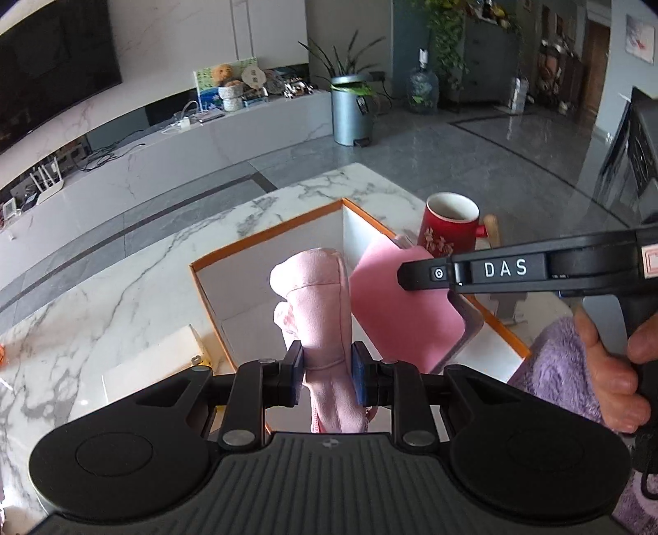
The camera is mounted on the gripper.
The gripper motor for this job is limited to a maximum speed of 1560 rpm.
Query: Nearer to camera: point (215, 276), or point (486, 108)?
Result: Point (215, 276).
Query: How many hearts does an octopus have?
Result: An octopus has three hearts.
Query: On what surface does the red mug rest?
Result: The red mug rests on the marble-patterned tabletop.
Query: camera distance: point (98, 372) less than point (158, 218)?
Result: Yes.
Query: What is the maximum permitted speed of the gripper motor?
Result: 1560 rpm
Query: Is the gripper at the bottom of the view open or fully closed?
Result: The gripper is partly open, with its jaws on either side of a pink fabric item.
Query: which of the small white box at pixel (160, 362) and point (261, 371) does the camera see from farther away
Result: The small white box at pixel (160, 362).
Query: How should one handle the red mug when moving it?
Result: Keep it upright and grip it securely.
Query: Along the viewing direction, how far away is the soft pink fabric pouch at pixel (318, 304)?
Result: 12.3 centimetres.
